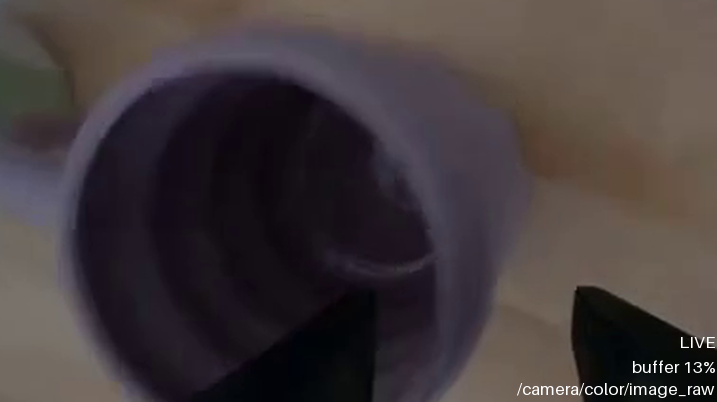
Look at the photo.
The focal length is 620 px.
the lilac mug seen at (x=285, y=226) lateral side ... Left
